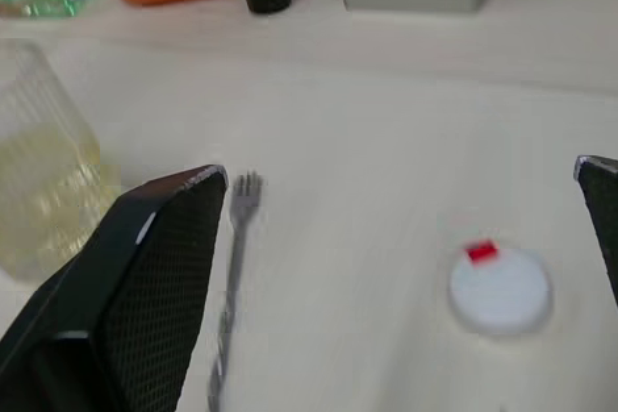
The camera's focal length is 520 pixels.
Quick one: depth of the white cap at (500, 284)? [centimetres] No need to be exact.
20 cm

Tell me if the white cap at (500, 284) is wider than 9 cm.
nope

